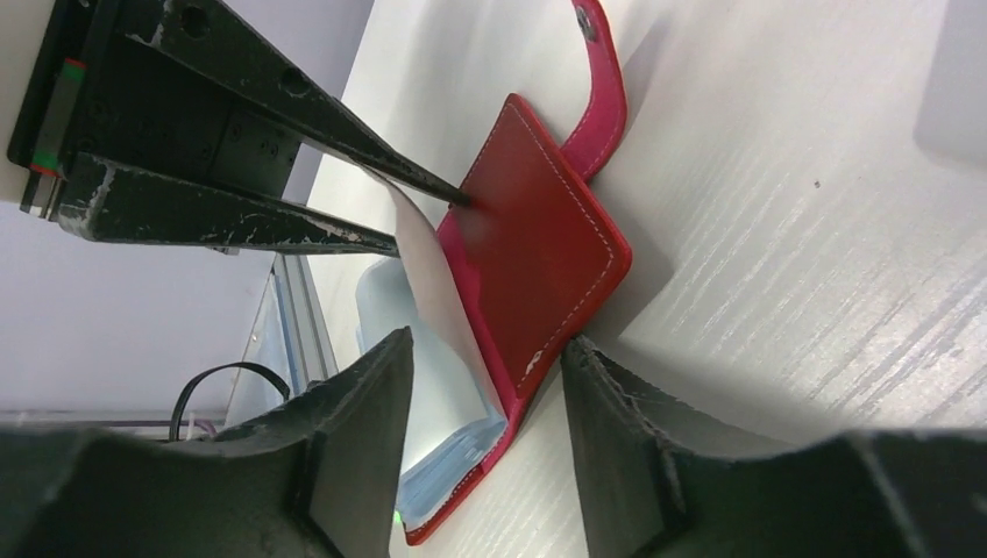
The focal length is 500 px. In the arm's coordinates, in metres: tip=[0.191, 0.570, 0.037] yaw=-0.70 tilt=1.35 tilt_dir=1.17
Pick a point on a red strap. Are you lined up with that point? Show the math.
Red strap: at (590, 144)
Where the gripper would land if lowered vertically: (516, 341)
Gap right in the picture ~ 0.032 m
Gap up in the picture ~ 0.055 m
Picture right, in the arm's axes = (cos(yaw), sin(yaw)) = (cos(-0.70), sin(-0.70)) = (0.765, -0.644)
Picture up, in the arm's axes = (-sin(yaw), cos(yaw)) = (0.644, 0.765)
Move = gap right * picture right + gap up * picture up = 0.032 * (0.765, -0.644) + 0.055 * (0.644, 0.765) = (0.060, 0.021) m
Target = tip + move = (0.191, 0.570) + (0.060, 0.021) = (0.251, 0.591) m
Length of the move = sqrt(0.060**2 + 0.021**2) = 0.064 m
Lined up (within 0.02 m)? 0.064 >= 0.02, so no
